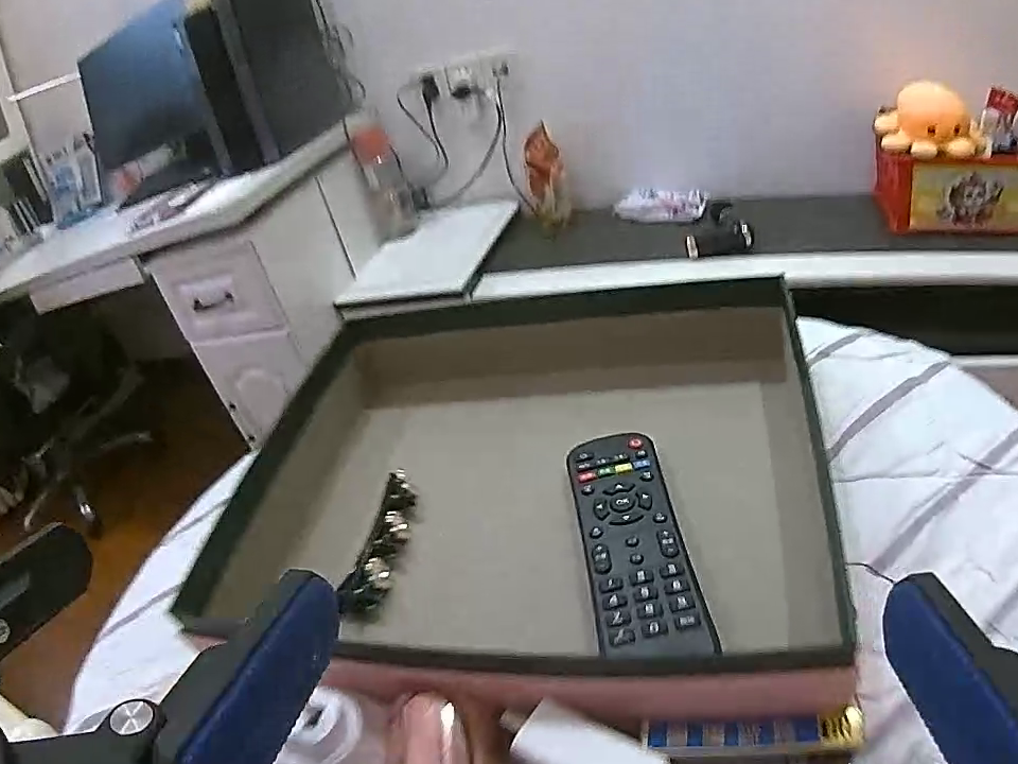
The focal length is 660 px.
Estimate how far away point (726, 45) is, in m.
1.170
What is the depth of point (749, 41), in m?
1.156
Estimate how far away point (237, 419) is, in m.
1.288
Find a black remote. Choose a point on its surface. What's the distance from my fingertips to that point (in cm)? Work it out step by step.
Where the fingertips would meet: at (612, 574), depth ≈ 12.9 cm
Black remote: at (650, 607), depth ≈ 24.7 cm
Ahead = object depth - fingertip depth = 24.7 - 12.9 = 11.8 cm
Right of the fingertips ≈ 1.6 cm
Down from the fingertips ≈ 4.7 cm
Straight-line distance = √(ahead² + right² + down²) = √(11.8² + 1.6² + 4.7²) = 12.8 cm
